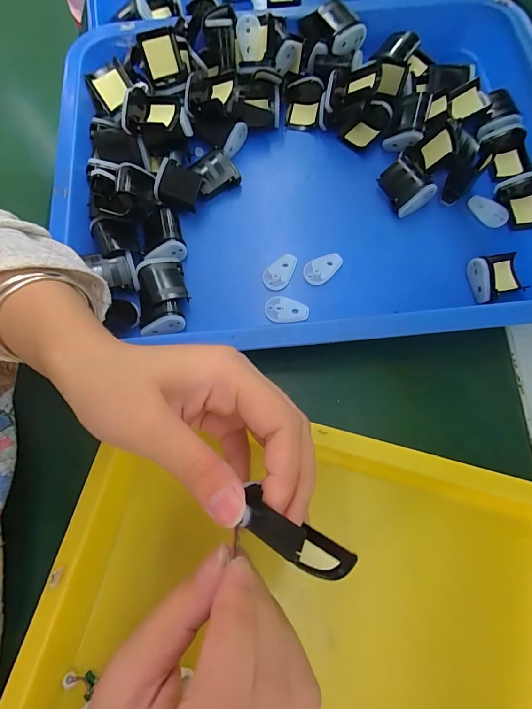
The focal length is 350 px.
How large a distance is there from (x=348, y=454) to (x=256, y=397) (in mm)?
121

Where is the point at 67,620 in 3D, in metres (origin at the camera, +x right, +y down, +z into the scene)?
(-0.132, 0.177, 0.231)

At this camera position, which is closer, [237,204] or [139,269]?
[139,269]

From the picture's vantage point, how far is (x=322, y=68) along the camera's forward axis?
329 millimetres

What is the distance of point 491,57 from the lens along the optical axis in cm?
35.3

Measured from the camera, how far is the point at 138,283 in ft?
0.95

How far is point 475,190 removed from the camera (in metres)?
0.31

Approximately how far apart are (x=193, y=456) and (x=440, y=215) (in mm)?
299

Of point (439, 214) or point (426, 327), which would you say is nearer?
point (426, 327)

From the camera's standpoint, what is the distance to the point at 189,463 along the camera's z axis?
0.13 m

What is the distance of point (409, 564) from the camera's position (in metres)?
0.26

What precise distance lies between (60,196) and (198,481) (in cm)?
28.0

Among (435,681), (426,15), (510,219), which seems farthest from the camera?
(426,15)

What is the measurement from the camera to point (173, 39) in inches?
11.73

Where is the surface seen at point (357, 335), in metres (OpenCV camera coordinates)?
(0.065, -0.013, 0.245)

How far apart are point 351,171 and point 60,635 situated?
0.43m

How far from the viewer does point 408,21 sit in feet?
1.11

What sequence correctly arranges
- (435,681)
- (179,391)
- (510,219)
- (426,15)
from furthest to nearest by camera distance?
(426,15)
(510,219)
(435,681)
(179,391)

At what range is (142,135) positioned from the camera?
0.30 meters

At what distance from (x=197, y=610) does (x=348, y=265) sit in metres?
0.26

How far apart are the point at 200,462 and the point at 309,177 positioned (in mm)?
285

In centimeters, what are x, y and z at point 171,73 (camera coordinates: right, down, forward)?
(-8.5, -25.4, 31.3)

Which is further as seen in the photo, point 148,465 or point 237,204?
point 237,204
